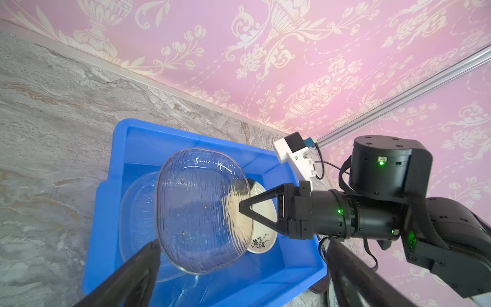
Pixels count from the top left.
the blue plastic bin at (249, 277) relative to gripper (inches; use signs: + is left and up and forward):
-0.5, -10.2, 5.0
